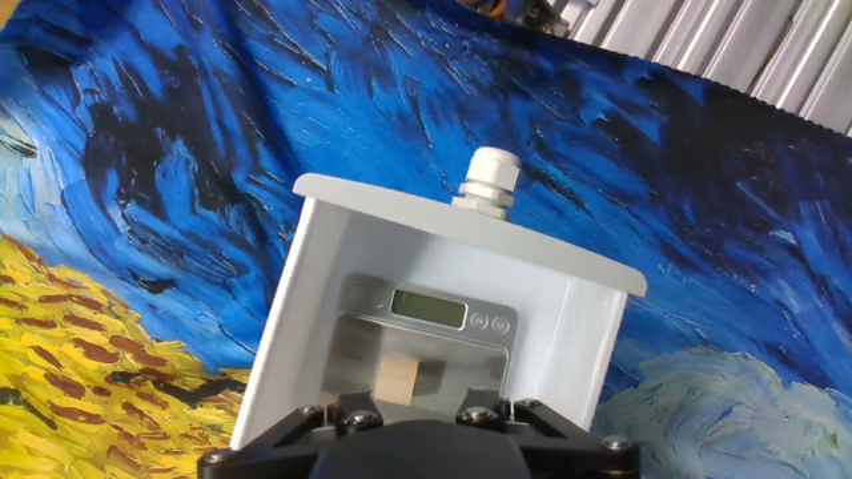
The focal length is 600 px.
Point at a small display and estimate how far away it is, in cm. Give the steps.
Pixel: (433, 310)
Endpoints: (393, 301), (463, 317)
Span in the image = √((463 − 393)² + (317 − 301)²) = 72 px
Real span ≈ 4.1 cm
Distance = focal length × real span ÷ span in the image = 600 × 4.1 ÷ 72 = 34.2 cm
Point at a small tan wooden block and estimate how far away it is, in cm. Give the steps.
Pixel: (397, 367)
Endpoints: (391, 402), (402, 354)
Span in the image = √((402 − 391)² + (402 − 354)²) = 49 px
Real span ≈ 2.7 cm
Distance = focal length × real span ÷ span in the image = 600 × 2.7 ÷ 49 = 33.1 cm
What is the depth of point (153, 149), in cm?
46.9
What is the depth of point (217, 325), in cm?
46.5
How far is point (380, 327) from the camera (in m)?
0.342
